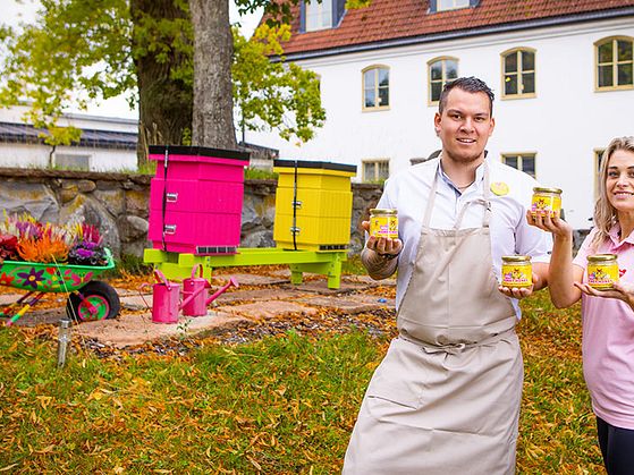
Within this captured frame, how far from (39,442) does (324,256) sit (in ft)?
15.5

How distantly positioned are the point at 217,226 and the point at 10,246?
189cm

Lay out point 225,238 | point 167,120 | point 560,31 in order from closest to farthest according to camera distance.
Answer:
point 225,238 → point 167,120 → point 560,31

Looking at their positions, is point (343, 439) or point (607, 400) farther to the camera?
point (343, 439)

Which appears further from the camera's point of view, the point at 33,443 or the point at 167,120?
the point at 167,120

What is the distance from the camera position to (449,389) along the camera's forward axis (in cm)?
294

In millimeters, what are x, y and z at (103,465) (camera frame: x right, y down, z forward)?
(-1033, 1105, 4042)

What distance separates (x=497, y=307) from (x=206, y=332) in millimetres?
3380

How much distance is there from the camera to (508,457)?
9.92 feet

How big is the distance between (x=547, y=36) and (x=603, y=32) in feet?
5.04

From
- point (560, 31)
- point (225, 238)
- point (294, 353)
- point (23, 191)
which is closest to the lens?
point (294, 353)

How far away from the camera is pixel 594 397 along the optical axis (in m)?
2.81

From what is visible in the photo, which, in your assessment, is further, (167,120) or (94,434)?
(167,120)

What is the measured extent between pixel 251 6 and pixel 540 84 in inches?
529

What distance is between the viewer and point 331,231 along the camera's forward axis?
339 inches

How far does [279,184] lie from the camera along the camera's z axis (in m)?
8.71

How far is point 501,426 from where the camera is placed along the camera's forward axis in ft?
9.79

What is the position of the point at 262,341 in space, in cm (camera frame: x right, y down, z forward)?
(-38, 73, 579)

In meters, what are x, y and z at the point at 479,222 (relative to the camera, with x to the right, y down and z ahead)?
(0.60, -0.05, 3.04)

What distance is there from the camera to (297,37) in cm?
2717

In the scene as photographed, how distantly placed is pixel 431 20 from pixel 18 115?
1512 cm

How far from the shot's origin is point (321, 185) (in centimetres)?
843

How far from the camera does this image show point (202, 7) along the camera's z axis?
32.0 ft
